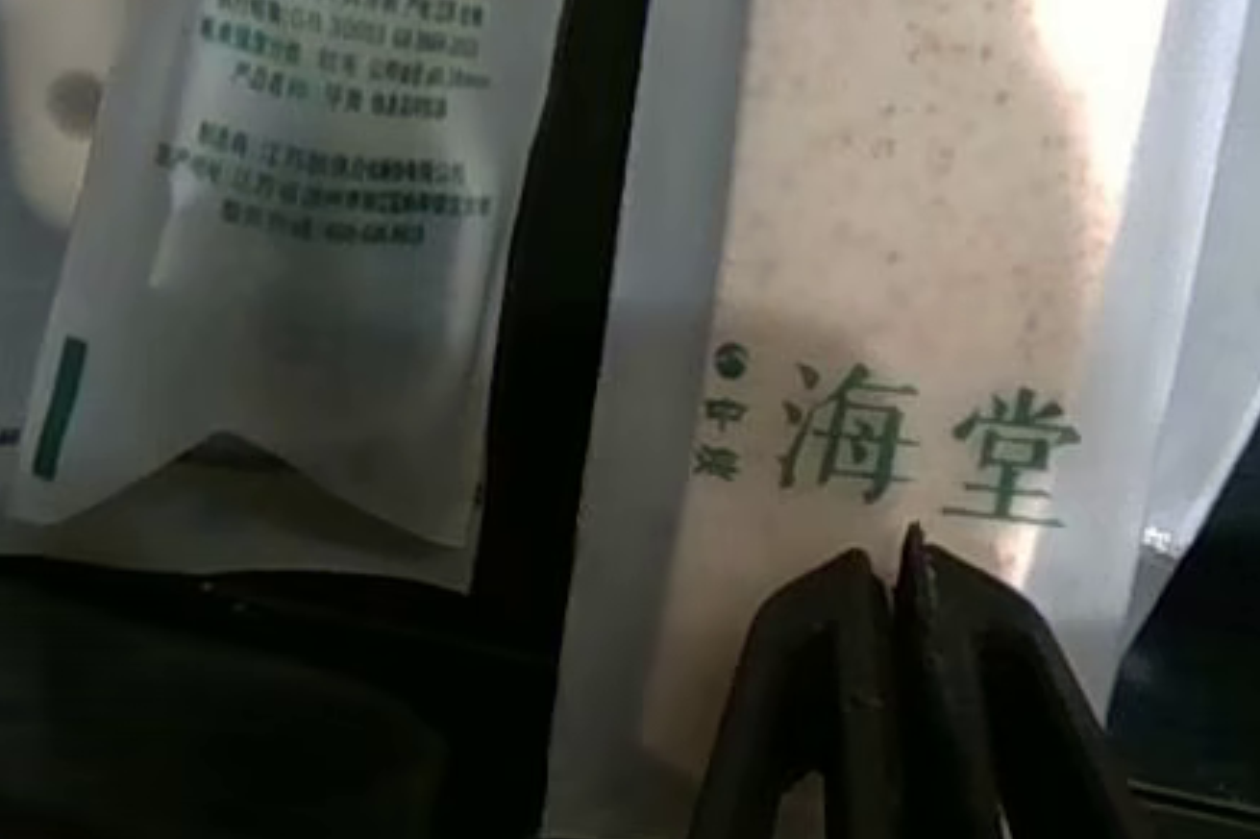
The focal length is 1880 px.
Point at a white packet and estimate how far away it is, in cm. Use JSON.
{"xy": [407, 15], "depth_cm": 12.7}
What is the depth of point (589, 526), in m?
0.136
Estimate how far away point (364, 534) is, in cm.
15.1
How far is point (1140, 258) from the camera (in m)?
0.130
